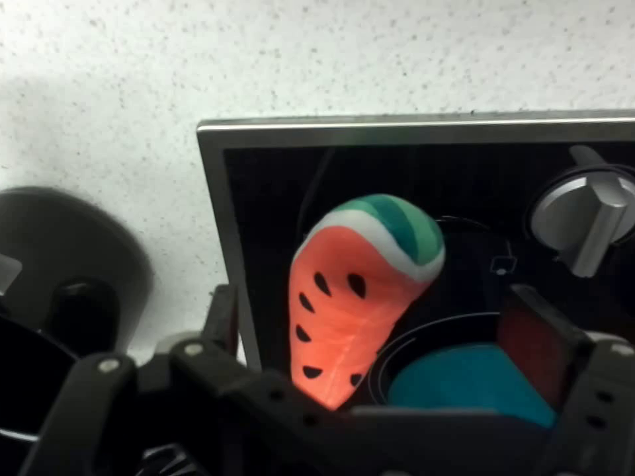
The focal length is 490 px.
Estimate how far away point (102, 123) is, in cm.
22.0
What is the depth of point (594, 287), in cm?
23.7
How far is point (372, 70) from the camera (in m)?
0.186
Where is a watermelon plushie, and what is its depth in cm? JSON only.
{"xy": [369, 256], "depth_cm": 16.6}
